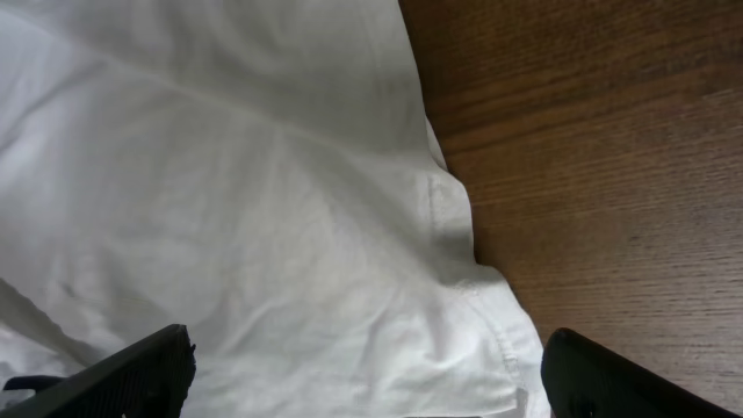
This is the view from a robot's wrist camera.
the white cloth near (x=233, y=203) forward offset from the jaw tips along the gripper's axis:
15.1 centimeters
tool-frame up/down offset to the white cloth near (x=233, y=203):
down: 2.8 centimeters
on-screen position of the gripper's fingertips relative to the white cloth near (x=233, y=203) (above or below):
below
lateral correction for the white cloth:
left
